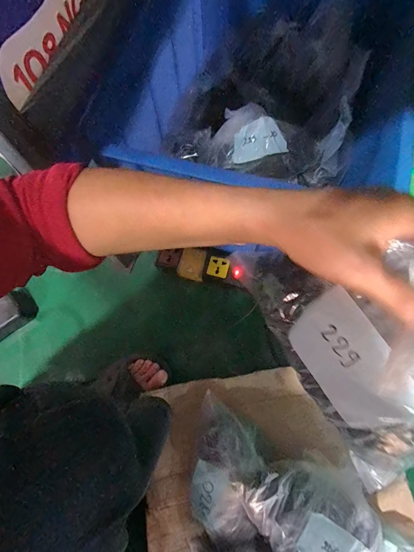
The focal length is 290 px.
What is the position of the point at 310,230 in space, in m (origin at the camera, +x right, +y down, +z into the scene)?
(0.057, -0.025, 0.158)

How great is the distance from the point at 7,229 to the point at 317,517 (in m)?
0.523

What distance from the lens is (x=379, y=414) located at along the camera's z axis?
177mm

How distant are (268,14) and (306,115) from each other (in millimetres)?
218

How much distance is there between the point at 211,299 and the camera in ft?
1.931

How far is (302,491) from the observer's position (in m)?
0.425

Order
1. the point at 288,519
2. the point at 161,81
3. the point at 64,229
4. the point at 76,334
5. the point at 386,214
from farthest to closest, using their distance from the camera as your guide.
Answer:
1. the point at 76,334
2. the point at 161,81
3. the point at 288,519
4. the point at 64,229
5. the point at 386,214

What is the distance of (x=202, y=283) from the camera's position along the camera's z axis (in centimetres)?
59.4

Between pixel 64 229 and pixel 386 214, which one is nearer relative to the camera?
pixel 386 214

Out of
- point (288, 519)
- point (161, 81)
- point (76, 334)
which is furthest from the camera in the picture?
point (76, 334)

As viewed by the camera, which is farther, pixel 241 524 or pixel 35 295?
pixel 35 295

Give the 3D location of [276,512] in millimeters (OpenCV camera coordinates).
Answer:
(101, 342, 413)

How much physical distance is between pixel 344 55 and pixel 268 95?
0.526ft

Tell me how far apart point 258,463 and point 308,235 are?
44.3cm

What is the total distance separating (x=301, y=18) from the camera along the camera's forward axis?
59.2cm

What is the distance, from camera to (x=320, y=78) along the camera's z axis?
2.018 feet

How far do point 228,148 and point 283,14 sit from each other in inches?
13.67

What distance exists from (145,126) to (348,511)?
68.5 cm

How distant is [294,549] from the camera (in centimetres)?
39.8

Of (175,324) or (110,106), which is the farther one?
(175,324)

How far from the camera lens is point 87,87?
1.192 ft

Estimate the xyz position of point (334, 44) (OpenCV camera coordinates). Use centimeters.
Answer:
(26.1, -47.3, 58.3)

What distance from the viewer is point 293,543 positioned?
39.7 centimetres
